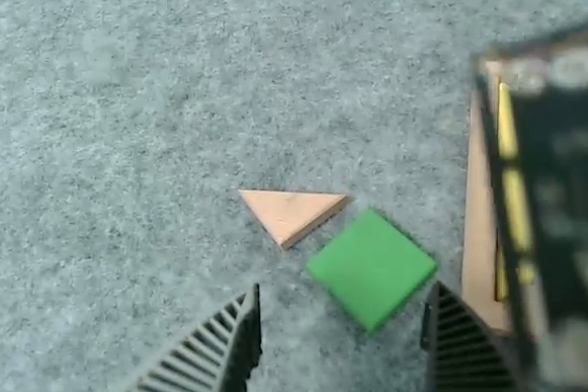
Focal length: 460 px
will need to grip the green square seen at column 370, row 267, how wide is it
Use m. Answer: around 0.034m
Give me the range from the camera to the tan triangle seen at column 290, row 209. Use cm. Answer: around 18.7cm
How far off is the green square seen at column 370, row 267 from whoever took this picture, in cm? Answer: around 16.5cm
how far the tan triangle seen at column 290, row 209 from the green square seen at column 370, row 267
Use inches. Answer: around 1.7in
